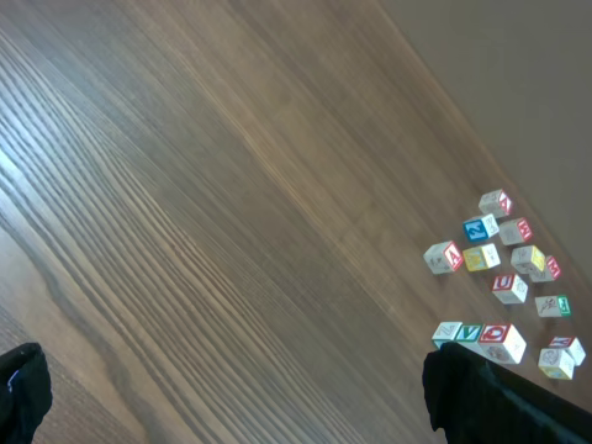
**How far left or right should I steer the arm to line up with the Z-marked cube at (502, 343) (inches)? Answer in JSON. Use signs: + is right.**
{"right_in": 10.6}

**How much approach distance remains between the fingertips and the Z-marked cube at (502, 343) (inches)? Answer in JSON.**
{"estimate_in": 9.7}

